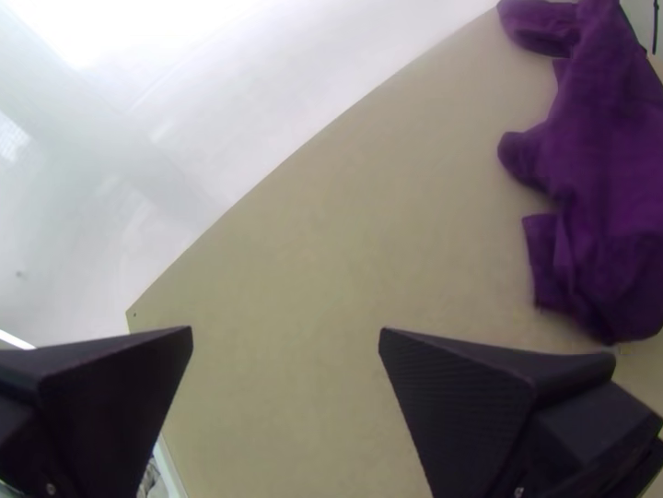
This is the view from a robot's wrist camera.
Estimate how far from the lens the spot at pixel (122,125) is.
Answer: Roughly 410 mm
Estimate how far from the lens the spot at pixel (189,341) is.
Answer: Roughly 100 mm
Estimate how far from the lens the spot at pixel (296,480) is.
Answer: Roughly 260 mm
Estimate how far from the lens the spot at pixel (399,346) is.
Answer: Roughly 97 mm
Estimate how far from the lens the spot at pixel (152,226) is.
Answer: Roughly 557 mm
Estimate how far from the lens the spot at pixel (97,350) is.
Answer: Roughly 54 mm
